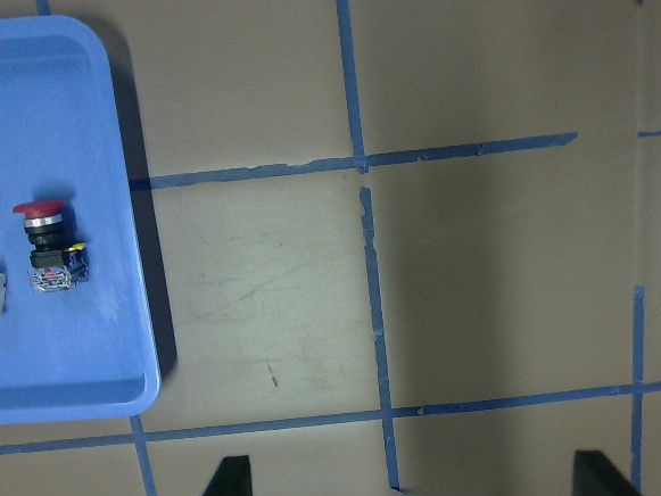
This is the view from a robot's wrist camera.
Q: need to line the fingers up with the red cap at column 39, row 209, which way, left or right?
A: In this image, the red cap at column 39, row 209 sits on the gripper's left.
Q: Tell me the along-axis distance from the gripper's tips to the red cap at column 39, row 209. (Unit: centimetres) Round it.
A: Along the tool axis, the red cap at column 39, row 209 sits beyond the tool tip by 27 cm.
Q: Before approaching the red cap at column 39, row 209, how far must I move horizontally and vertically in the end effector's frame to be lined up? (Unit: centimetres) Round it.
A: The in-plane displacement from the gripper axis to the red cap at column 39, row 209 amounts to 28 cm to the left and 8 cm up.
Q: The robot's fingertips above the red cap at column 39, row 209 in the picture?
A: No.
